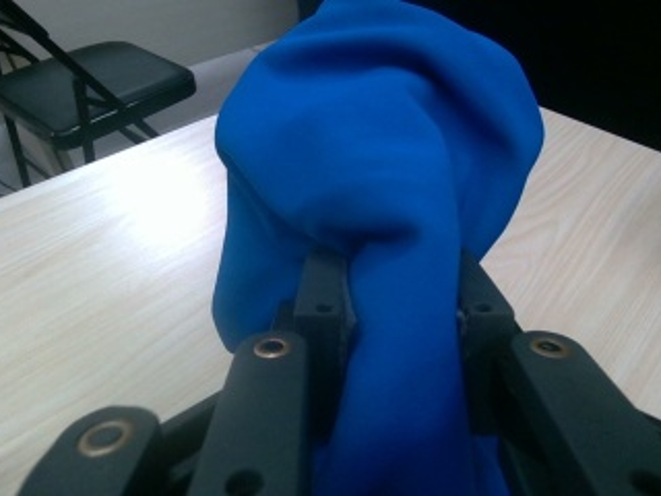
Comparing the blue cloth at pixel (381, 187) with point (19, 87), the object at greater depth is point (19, 87).
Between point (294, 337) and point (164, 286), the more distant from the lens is point (164, 286).
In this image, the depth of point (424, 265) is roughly 83 mm.
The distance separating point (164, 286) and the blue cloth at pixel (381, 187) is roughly 277 mm.
